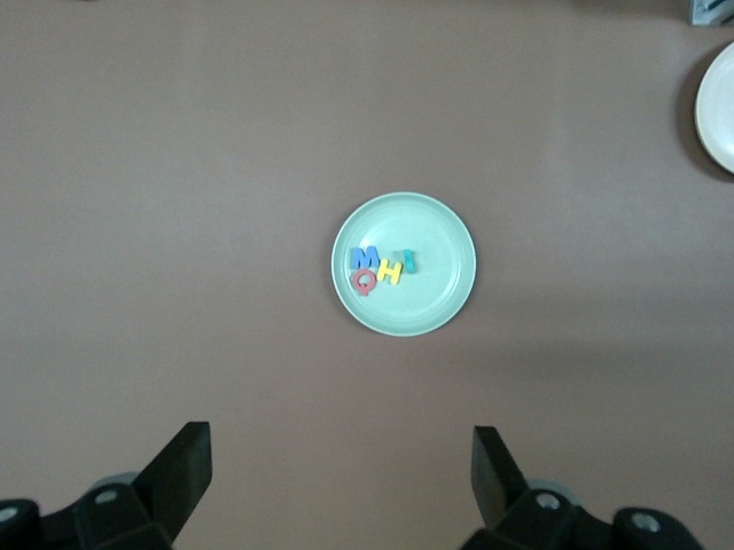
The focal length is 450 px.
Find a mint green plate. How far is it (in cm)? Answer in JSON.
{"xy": [442, 258], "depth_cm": 63.5}
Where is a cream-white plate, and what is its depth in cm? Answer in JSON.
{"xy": [717, 109], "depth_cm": 61.2}
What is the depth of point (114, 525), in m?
0.10
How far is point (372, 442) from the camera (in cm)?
66.2
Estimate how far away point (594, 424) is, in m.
0.65
